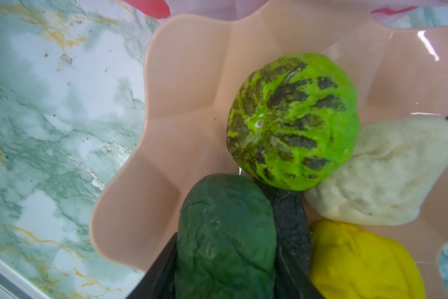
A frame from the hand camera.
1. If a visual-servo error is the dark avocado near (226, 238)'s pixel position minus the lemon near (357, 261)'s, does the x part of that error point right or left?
left
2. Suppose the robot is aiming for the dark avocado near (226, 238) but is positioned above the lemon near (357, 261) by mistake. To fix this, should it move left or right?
left
